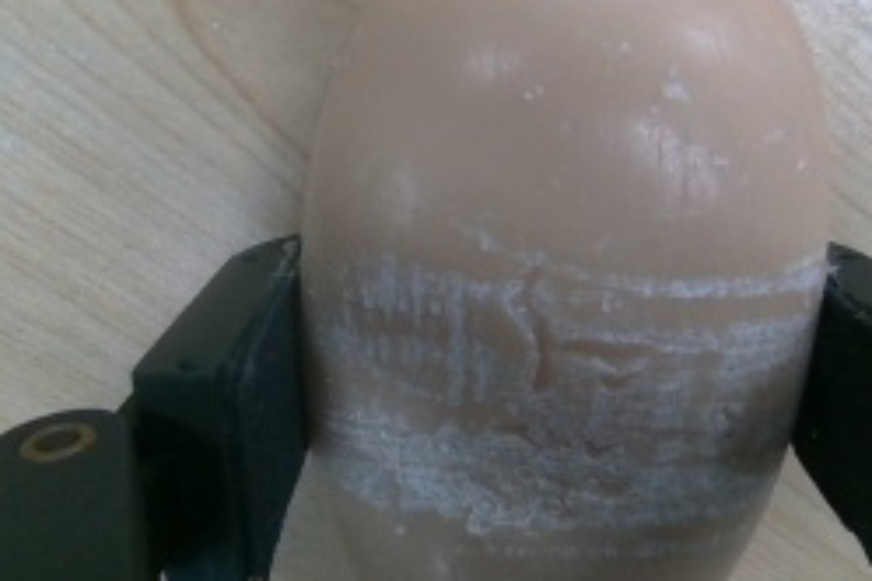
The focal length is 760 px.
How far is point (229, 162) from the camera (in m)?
0.097
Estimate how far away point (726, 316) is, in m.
0.072
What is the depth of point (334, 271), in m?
0.075
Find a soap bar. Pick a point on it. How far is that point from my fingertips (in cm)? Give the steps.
Where the fingertips would meet: pixel (559, 309), depth ~ 11.2 cm
Soap bar: pixel (565, 281), depth ~ 6.9 cm
Forward = object depth - fingertip depth = 6.9 - 11.2 = -4.3 cm
Right of the fingertips ~ -0.3 cm
Down from the fingertips ~ -0.5 cm
Total distance = sqrt(forward**2 + right**2 + down**2) = sqrt((-4.3)**2 + (-0.3)**2 + (-0.5)**2) = 4.3 cm
